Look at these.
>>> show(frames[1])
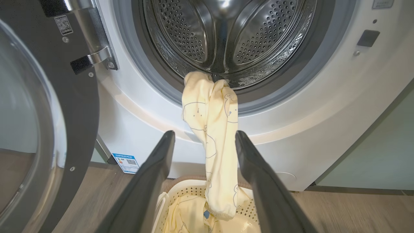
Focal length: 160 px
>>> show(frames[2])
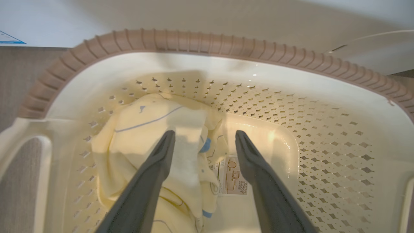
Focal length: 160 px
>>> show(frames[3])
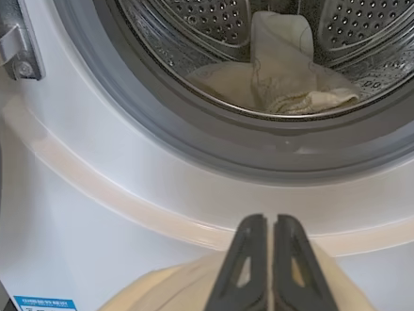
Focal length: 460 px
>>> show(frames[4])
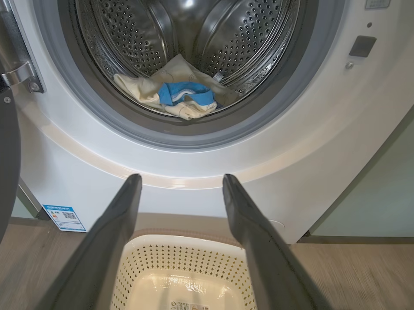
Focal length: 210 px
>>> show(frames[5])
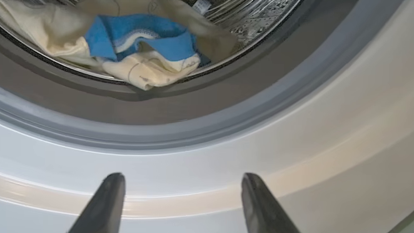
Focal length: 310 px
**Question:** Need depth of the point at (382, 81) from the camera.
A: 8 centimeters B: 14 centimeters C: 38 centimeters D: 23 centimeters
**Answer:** D

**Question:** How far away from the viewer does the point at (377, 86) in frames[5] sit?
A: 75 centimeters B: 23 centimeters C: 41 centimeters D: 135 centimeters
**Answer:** B

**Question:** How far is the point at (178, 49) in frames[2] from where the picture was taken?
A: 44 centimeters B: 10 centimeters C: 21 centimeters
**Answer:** B

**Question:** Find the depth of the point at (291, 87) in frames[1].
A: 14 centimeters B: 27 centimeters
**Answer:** B

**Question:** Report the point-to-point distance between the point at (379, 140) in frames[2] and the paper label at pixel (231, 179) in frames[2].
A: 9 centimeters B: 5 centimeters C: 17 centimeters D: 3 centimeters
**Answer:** C

